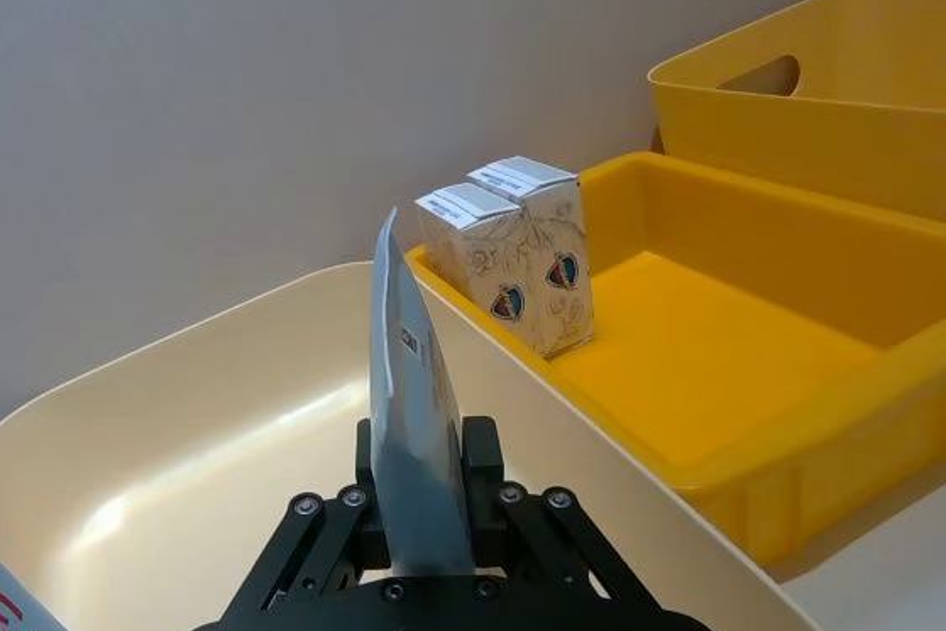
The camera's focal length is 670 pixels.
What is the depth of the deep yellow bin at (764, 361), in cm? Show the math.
Real span ~ 23.7 cm
Edges: (588, 171), (931, 459)
Span in pixels = sqrt((931 - 588)**2 + (459 - 171)**2) = 448 px
Depth = focal length * real span / span in pixels = 670 * 23.7 / 448 = 35.4 cm
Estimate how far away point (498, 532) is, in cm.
15.5
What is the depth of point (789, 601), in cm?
15.2
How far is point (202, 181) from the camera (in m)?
0.352
